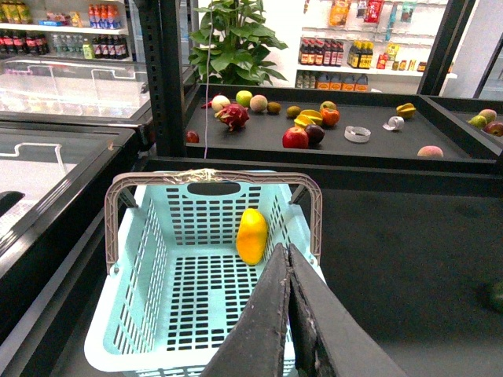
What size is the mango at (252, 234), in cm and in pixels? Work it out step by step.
Physical span ≈ 11.9 cm
Edge pixels: (246, 263), (258, 211)
Apparent span = √((258 − 246)² + (263 − 211)²) = 53 px
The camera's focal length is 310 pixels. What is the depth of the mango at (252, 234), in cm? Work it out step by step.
Depth = focal length × physical span / apparent span = 310 × 11.9 / 53 = 69.6 cm
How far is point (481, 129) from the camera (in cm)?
149.3
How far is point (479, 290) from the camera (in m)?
0.68
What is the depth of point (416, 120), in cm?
158.8
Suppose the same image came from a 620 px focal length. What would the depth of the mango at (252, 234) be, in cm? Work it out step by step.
Depth = focal length × physical span / apparent span = 620 × 11.9 / 53 = 139.2 cm
